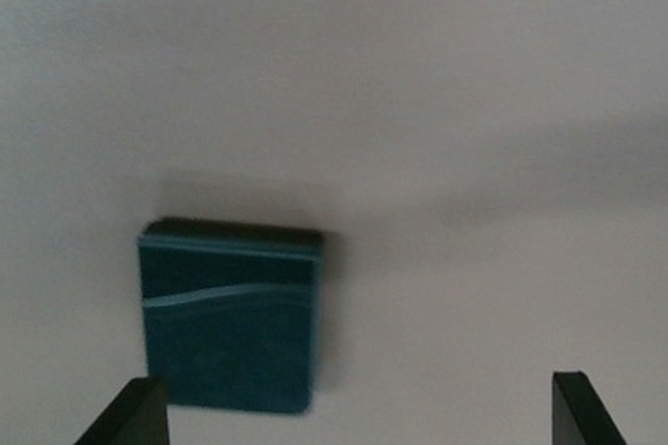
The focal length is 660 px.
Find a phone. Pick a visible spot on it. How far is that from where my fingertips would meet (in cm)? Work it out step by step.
Where the fingertips would meet: pixel (360, 386), depth ≈ 16.4 cm
Phone: pixel (232, 317), depth ≈ 26.0 cm
Ahead = object depth − fingertip depth = 26.0 − 16.4 = 9.6 cm
Right of the fingertips ≈ -5.7 cm
Down from the fingertips ≈ 0.8 cm
Straight-line distance = √(ahead² + right² + down²) = √(9.6² + (-5.7)² + 0.8²) = 11.2 cm
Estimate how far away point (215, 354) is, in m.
0.27
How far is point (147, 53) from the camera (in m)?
0.24
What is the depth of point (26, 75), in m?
0.24
